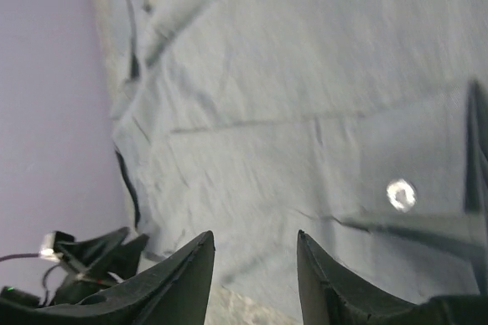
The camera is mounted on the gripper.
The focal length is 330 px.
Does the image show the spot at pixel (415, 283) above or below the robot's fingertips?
below
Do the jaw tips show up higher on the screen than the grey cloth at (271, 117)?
no
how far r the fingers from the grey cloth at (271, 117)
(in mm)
115 mm
